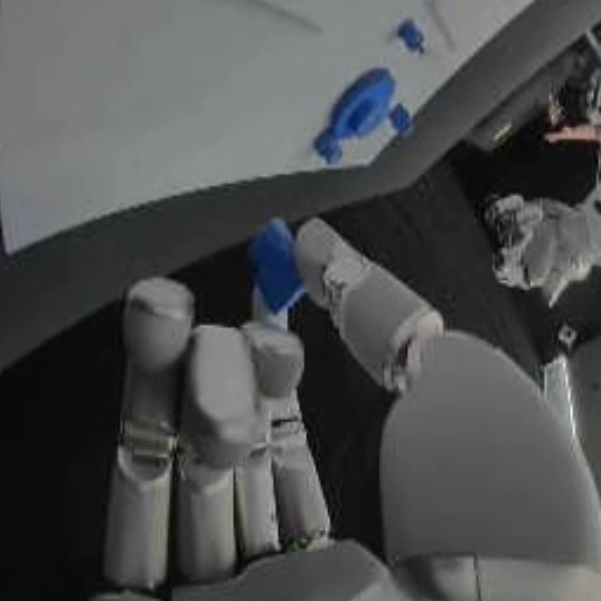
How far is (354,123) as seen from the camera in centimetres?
24.5

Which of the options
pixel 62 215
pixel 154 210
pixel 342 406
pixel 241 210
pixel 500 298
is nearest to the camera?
pixel 62 215

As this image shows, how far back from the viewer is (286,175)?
0.986ft

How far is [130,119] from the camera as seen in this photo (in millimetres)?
128

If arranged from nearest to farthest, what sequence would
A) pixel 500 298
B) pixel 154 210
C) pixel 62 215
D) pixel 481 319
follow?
pixel 62 215
pixel 154 210
pixel 481 319
pixel 500 298

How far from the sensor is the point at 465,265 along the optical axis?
5.828 ft

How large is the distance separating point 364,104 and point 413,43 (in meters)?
0.06

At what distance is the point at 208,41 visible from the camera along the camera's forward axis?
0.404ft

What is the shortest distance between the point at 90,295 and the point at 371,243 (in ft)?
3.31

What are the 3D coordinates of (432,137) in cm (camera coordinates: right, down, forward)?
(23.5, -24.7, 53.4)

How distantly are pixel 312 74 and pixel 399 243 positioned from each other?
3.821ft

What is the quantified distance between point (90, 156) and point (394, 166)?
0.52 meters

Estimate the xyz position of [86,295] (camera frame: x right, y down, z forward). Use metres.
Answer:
(-0.163, -0.008, 0.214)

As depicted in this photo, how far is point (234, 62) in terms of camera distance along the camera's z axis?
143 mm

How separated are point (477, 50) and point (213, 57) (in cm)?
31.7

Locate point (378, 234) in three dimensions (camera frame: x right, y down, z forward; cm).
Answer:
(29.3, -20.7, 119.4)

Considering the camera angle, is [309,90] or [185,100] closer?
[185,100]

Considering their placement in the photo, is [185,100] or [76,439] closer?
[185,100]

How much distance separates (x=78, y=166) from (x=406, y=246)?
1.32m

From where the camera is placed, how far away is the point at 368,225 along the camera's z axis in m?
1.16

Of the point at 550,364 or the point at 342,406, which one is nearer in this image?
the point at 342,406

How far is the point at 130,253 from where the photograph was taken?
22.1cm

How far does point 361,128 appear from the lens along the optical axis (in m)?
0.24
